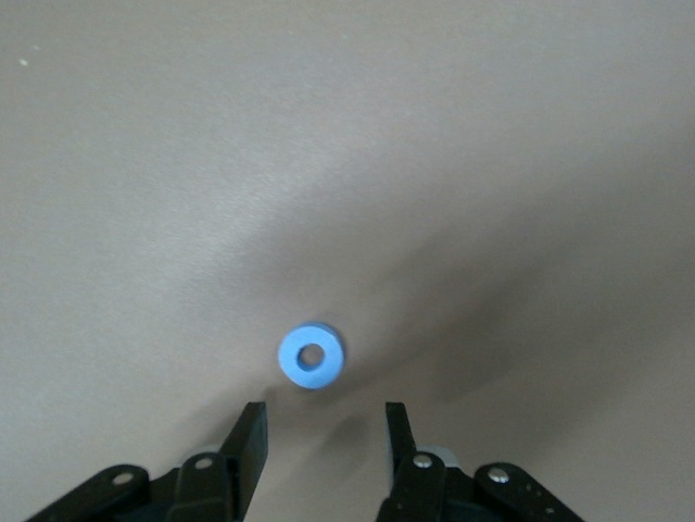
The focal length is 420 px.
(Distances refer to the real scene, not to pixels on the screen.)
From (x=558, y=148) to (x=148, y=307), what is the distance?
0.582ft

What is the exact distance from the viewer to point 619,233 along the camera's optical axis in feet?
0.57

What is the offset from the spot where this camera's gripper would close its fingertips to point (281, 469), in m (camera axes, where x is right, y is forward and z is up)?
(-0.019, 0.012, -0.023)

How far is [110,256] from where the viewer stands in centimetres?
16.7

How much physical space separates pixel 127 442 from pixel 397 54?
0.627 ft

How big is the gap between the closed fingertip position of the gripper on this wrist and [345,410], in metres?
0.01

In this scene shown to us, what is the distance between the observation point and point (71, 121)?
162 millimetres

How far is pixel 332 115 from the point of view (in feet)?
0.54

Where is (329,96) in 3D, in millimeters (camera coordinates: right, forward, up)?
(-8, 164, 66)

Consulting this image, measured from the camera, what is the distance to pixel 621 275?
0.17 m

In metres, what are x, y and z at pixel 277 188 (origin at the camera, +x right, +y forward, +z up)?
(-0.029, 0.166, 0.030)

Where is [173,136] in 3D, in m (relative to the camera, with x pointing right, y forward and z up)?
(-0.069, 0.163, 0.050)

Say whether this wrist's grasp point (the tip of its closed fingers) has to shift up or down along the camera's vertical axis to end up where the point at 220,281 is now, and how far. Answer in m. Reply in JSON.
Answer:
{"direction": "up", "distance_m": 0.056}

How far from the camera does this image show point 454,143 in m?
0.17

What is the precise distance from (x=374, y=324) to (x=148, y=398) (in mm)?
98

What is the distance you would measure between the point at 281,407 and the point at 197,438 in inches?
1.49

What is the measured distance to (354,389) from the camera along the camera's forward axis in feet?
0.57

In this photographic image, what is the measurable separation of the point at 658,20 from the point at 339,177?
14.1 cm

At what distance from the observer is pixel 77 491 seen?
0.338 ft

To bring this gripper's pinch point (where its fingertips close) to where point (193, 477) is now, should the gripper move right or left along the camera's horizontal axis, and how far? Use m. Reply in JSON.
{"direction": "left", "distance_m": 0.030}

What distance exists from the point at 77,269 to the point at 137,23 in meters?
0.10

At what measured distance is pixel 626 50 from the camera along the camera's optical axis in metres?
0.17
